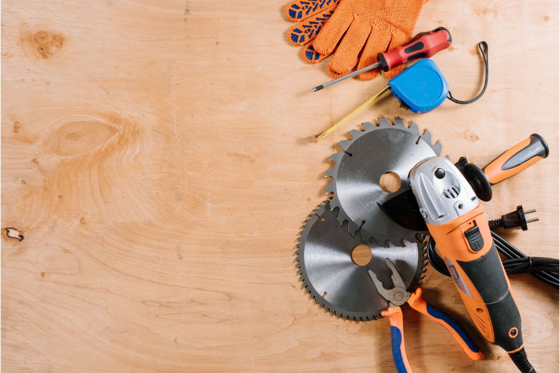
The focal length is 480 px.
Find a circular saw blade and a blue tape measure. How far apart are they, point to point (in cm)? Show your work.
Circular saw blade: at (369, 172), depth ≈ 69.6 cm
Blue tape measure: at (420, 87), depth ≈ 68.3 cm
Difference in the image plane ≈ 13.8 cm
Depth difference = 69.6 - 68.3 = 1.3 cm
Distance = sqrt(difference in the image plane^2 + depth difference^2) = sqrt(13.8^2 + 1.3^2) = 13.9 cm
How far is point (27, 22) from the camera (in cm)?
72.1
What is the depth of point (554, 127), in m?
0.72
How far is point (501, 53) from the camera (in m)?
0.72
